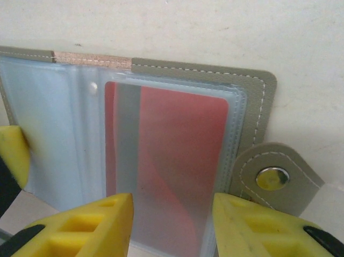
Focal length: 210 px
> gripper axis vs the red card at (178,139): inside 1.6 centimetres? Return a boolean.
false
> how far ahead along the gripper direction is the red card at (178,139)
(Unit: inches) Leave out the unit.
0.4
